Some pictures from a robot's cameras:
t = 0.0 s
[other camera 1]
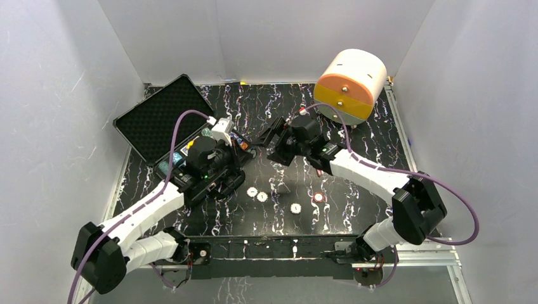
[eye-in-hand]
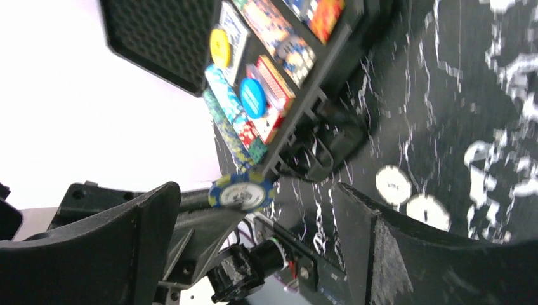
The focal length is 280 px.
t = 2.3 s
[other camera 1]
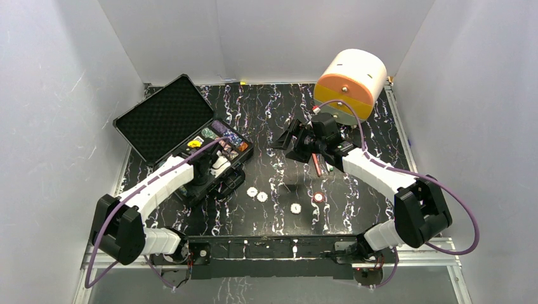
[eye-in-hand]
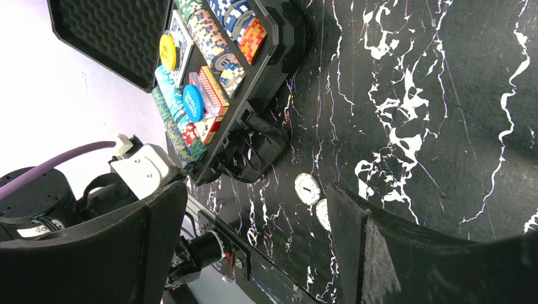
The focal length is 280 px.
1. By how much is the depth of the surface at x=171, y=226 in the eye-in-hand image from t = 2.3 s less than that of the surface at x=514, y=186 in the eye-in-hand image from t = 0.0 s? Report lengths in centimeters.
7.2 centimetres
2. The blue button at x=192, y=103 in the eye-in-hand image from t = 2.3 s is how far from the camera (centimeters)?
35.6 centimetres
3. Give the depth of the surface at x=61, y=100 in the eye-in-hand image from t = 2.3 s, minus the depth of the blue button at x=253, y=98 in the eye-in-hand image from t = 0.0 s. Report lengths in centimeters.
26.6 centimetres
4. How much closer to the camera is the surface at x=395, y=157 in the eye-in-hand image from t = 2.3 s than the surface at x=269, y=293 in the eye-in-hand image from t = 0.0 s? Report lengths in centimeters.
43.8 centimetres
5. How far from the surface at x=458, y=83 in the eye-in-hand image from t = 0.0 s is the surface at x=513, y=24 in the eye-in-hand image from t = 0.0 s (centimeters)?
4.7 centimetres
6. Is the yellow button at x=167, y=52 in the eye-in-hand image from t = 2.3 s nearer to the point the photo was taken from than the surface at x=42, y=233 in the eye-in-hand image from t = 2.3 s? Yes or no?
No
